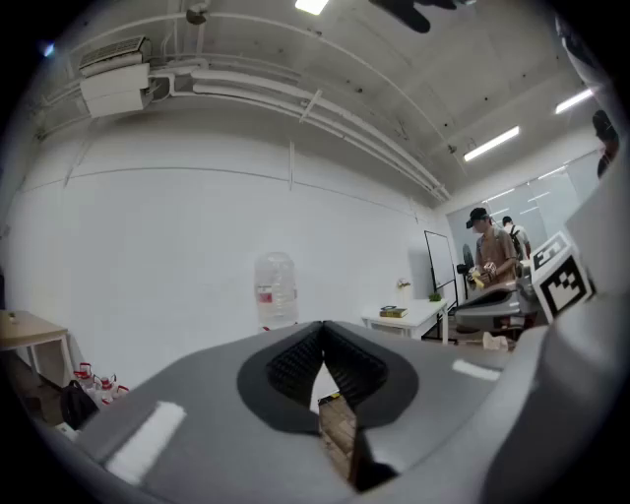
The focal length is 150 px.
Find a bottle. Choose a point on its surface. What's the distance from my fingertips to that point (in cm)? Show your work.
Where the fingertips would meet: pixel (327, 318), depth ≈ 11.0 cm
Bottle: pixel (274, 270), depth ≈ 84.8 cm
Ahead = object depth − fingertip depth = 84.8 − 11.0 = 73.8 cm
Right of the fingertips ≈ -26.1 cm
Down from the fingertips ≈ 6.3 cm
Distance = √(ahead² + right² + down²) = √(73.8² + (-26.1)² + 6.3²) = 78.5 cm
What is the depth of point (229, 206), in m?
1.041
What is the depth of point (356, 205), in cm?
172.1
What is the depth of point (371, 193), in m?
1.945
